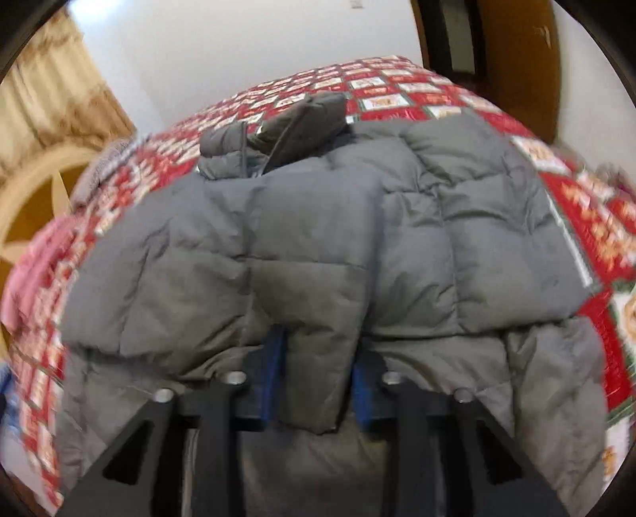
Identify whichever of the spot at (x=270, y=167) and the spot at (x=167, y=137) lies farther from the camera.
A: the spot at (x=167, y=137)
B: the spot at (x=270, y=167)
A

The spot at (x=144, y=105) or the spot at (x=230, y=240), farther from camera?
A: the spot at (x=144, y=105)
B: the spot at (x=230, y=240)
A

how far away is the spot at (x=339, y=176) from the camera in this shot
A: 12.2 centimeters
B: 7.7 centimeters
A

